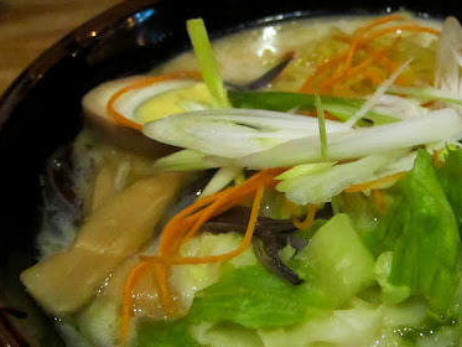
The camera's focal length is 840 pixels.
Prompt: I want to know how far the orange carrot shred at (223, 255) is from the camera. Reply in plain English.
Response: It's about 20.0 centimeters away.

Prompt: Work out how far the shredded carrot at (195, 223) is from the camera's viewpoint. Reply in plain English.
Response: 20.5 centimeters, roughly.

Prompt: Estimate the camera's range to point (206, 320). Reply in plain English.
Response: About 19.2 centimeters.

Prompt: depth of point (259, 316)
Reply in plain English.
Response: 19.0 centimeters, roughly.

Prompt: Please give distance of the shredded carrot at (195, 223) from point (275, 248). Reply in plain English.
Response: approx 2.1 centimeters

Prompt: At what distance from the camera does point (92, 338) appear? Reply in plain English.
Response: I'd estimate 20.2 centimeters.

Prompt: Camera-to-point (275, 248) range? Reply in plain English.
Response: I'd estimate 20.0 centimeters.

